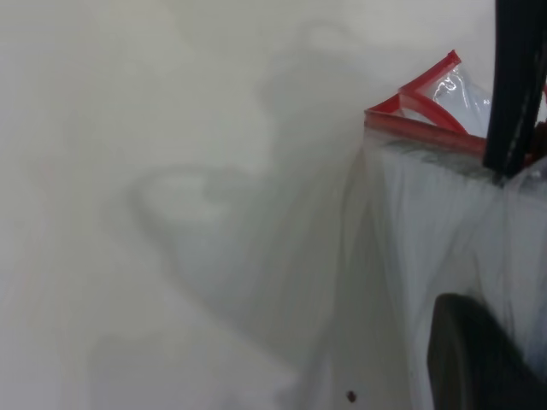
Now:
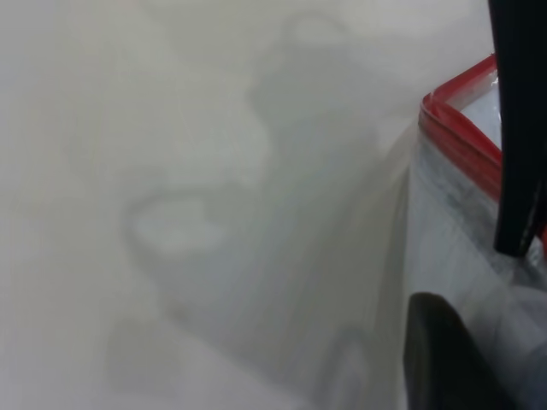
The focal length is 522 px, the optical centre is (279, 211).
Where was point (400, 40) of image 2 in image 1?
[405, 53]
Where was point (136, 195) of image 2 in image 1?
[158, 171]
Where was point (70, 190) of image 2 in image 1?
[98, 162]
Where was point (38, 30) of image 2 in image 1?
[71, 19]
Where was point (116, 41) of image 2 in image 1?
[144, 34]
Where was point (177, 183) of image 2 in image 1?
[196, 163]
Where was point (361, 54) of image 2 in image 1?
[369, 62]
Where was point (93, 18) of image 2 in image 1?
[123, 12]
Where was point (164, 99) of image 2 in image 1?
[187, 88]
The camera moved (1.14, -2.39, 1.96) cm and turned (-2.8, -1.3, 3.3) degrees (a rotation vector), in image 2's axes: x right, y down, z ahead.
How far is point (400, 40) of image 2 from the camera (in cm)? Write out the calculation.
In image 1: (405, 53)
Lens distortion: small
With the camera's turn undone = (405, 53) rotated by (2.8, 1.3, -3.3) degrees = (410, 16)
Disparity in y = 16 − 40 = -24 px
Pixels from centre = 16 − 211 = -195 px
Depth = (focal length × move down − pixels from centre × move ahead) ÷ disparity = (522 × (-2.39) − (-195) × 1.96) ÷ (-24) = (-1247.58 − (-382.2)) ÷ (-24) = -865.38 ÷ (-24) = 36.1 cm
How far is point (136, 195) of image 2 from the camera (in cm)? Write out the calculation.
In image 1: (158, 171)
Lens distortion: small
With the camera's turn undone = (158, 171) rotated by (2.8, 1.3, -3.3) degrees = (167, 152)
Disparity in y = 152 − 195 = -43 px
Pixels from centre = 152 − 211 = -59 px
Depth = (focal length × move down − pixels from centre × move ahead) ÷ disparity = (522 × (-2.39) − (-59) × 1.96) ÷ (-43) = (-1247.58 − (-115.64)) ÷ (-43) = -1131.94 ÷ (-43) = 26.3 cm
